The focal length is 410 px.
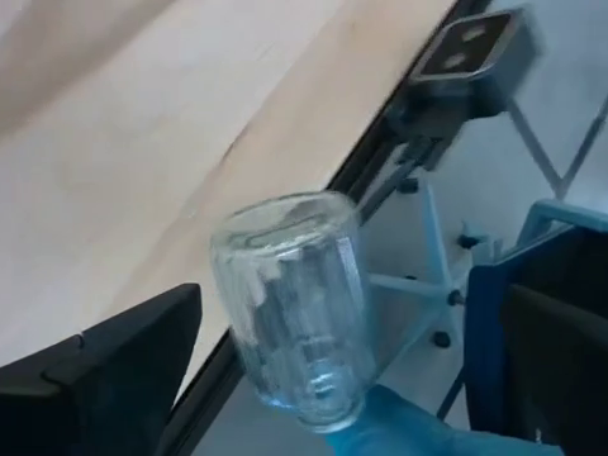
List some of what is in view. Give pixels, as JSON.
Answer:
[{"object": "clear vase", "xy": [290, 310]}]

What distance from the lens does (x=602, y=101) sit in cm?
204.9

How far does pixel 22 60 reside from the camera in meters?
0.141

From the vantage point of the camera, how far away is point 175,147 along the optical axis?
0.562 ft

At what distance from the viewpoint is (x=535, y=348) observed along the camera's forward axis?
0.089 m

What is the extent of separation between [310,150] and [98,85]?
0.095 metres

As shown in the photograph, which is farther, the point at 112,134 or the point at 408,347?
the point at 408,347

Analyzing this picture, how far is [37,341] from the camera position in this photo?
0.514ft

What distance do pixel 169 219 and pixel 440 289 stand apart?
1.173m

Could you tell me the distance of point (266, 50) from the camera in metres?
0.184

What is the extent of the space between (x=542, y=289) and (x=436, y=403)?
77.6cm

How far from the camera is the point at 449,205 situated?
155.0 centimetres

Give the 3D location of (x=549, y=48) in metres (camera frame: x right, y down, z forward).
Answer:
(1.075, -0.786, 1.754)

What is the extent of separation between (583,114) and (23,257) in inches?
95.20

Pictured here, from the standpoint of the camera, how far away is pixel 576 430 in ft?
0.254

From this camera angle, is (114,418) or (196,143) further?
(196,143)

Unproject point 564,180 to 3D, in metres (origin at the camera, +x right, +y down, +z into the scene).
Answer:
(1.293, -0.236, 1.983)

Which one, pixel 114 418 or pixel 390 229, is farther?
pixel 390 229
